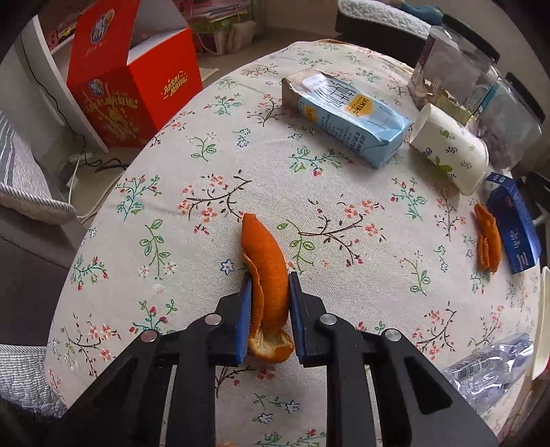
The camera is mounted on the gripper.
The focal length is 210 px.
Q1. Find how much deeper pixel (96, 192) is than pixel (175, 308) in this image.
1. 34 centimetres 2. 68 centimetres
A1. 1

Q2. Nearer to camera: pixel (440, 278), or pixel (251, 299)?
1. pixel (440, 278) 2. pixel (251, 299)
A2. 2

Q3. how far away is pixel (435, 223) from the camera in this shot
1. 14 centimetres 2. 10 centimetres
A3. 1

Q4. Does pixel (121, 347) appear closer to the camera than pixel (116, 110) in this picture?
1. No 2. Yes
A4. 2

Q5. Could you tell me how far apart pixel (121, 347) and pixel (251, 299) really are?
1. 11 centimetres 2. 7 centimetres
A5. 1

